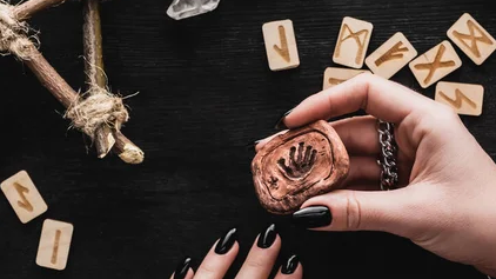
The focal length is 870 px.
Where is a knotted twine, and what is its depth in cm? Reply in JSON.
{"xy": [96, 111], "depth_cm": 53.2}
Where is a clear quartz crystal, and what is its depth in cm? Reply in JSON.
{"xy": [194, 0], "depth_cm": 59.3}
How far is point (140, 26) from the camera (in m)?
0.601
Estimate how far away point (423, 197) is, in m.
0.506
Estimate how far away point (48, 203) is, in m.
0.607
